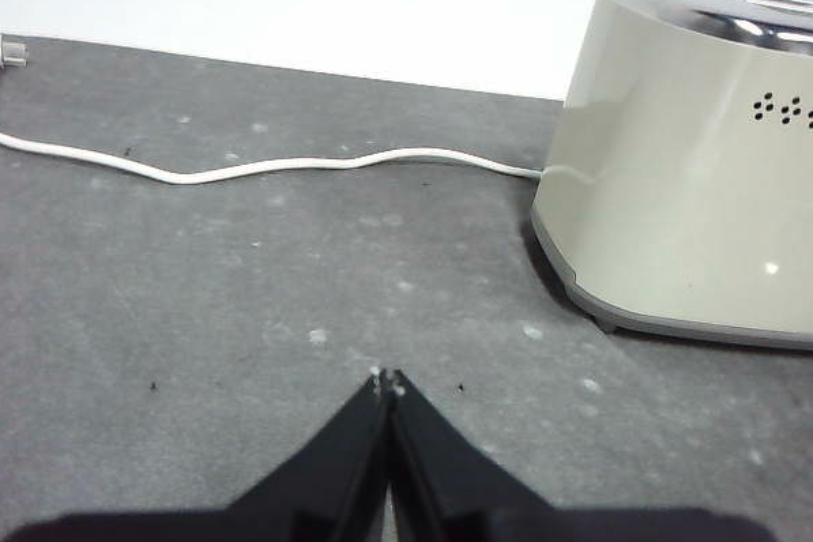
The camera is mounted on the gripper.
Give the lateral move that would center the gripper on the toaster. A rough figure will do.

144 millimetres to the right

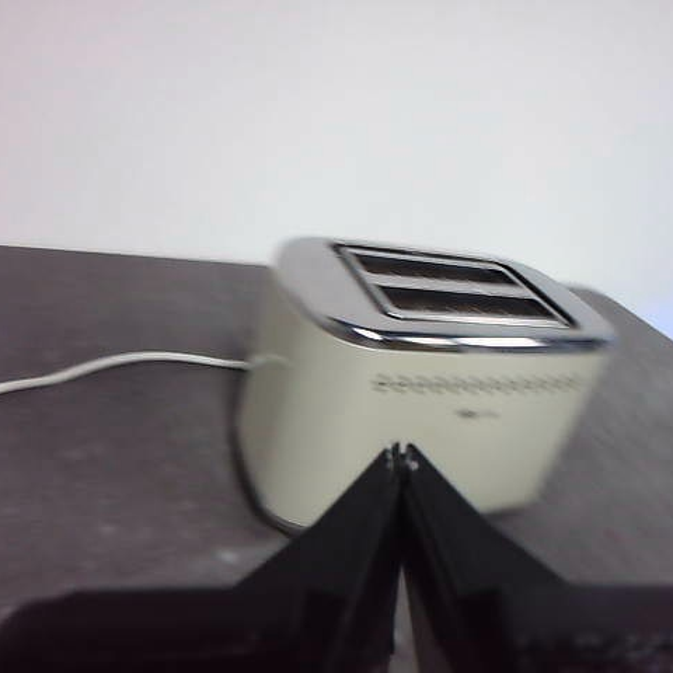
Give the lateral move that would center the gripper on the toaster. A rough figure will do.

39 millimetres to the right

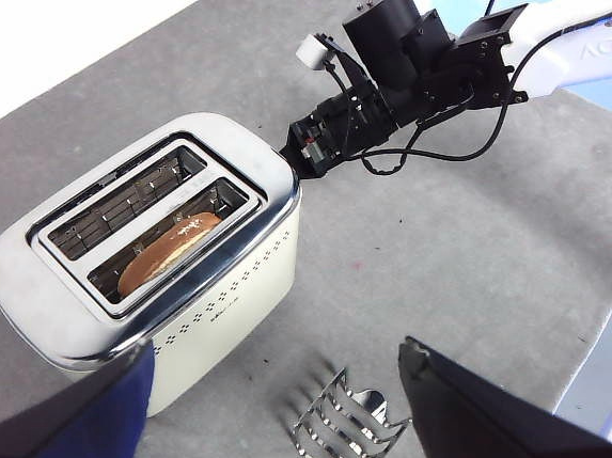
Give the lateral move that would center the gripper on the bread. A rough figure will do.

72 millimetres to the left

